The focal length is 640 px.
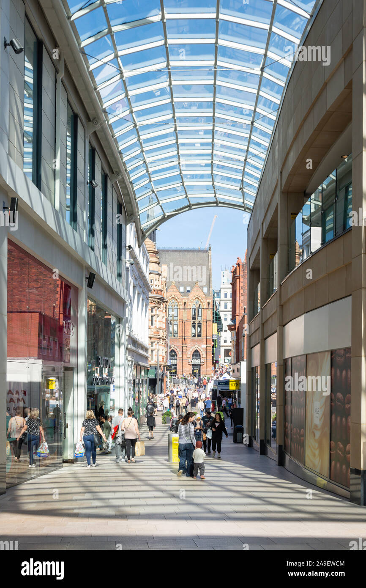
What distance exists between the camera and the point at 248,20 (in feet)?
56.2

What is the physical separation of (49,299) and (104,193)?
1039cm

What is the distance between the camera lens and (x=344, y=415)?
447 inches

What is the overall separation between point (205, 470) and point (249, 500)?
537 centimetres

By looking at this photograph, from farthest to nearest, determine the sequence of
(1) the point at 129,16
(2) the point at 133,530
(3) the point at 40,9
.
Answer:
(1) the point at 129,16, (3) the point at 40,9, (2) the point at 133,530

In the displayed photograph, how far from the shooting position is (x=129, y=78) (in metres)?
19.6

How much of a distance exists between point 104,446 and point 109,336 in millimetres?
5093

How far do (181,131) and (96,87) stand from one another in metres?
7.11

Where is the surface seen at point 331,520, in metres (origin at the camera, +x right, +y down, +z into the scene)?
(2.06, 3.13, 8.88)

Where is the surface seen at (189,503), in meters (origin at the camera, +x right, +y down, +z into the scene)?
(0.11, 3.42, 10.48)

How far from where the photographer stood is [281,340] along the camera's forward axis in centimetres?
1895

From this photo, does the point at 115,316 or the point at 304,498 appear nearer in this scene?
the point at 304,498

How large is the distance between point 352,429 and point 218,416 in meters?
9.97

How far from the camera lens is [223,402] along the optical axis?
58.3 metres

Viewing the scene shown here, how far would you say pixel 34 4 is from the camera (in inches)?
516

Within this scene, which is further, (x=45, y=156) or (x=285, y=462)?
(x=285, y=462)

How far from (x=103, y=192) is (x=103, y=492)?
1478cm

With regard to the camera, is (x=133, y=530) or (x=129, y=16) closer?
(x=133, y=530)

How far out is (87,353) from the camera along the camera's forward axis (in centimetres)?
1961

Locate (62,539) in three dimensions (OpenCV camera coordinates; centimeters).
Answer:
(-138, 283, 737)

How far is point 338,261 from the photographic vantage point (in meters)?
11.9

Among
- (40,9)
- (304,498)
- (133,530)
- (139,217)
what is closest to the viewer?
(133,530)

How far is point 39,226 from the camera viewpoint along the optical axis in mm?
13453
